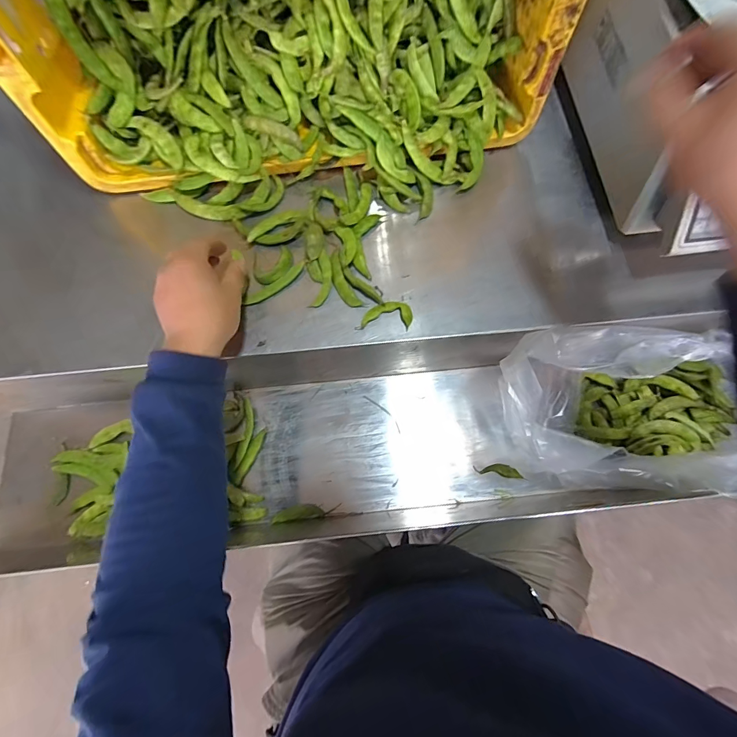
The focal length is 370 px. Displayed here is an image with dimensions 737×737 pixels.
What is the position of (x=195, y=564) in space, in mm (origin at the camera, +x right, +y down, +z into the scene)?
(-137, 156, 293)

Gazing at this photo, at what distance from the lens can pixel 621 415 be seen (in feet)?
1.781

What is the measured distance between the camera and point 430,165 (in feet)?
1.590

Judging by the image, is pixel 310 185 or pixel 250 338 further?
pixel 310 185

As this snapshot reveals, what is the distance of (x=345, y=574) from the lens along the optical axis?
0.508m

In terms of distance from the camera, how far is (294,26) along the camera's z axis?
42.9cm

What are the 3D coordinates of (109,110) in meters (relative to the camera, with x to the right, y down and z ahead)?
(-0.317, -0.316, 0.453)

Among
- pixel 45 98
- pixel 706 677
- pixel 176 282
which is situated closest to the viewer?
pixel 176 282

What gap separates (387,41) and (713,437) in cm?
67.8

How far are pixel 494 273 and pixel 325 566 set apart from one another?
17.94 inches

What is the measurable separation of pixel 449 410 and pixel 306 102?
1.535 ft

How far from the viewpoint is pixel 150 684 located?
0.234 meters

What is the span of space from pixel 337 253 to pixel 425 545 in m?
0.424

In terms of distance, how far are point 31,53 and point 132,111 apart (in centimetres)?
9.8

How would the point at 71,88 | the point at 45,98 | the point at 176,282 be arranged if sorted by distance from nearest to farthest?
the point at 176,282, the point at 45,98, the point at 71,88

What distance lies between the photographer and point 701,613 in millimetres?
962

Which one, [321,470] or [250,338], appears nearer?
[250,338]

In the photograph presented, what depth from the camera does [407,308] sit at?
1.457ft

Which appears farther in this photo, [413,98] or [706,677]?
[706,677]

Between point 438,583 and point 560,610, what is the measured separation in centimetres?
20.6

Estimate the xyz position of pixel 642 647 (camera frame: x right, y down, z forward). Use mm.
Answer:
(713, 725, 962)

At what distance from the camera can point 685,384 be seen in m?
0.529

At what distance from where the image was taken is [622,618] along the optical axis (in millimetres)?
979
